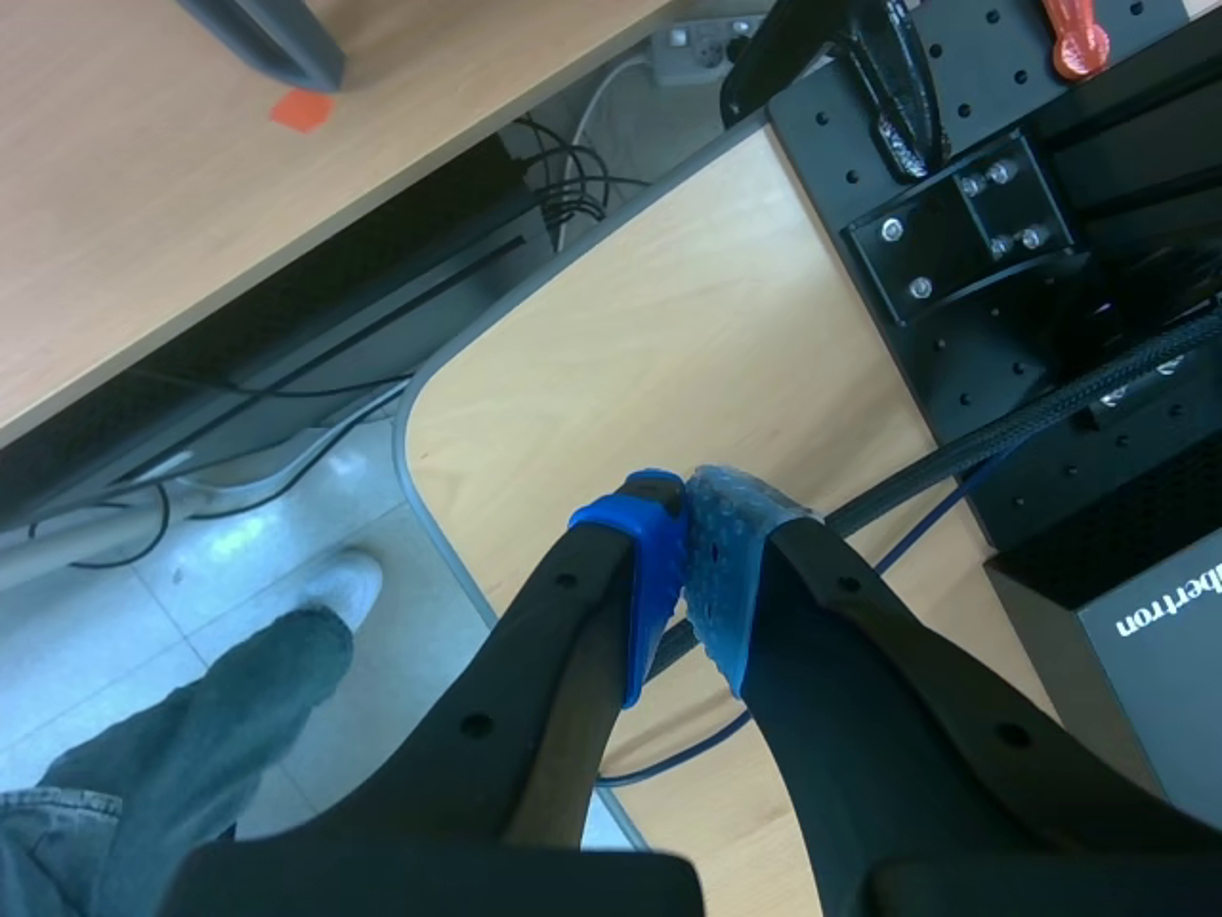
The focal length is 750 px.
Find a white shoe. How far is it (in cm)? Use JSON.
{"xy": [346, 583], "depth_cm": 108.1}
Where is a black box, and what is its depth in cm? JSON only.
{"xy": [1114, 593], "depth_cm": 31.2}
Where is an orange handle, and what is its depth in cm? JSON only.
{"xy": [1079, 56], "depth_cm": 33.8}
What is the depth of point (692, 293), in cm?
36.0
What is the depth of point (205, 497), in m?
1.122
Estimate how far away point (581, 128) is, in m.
1.084
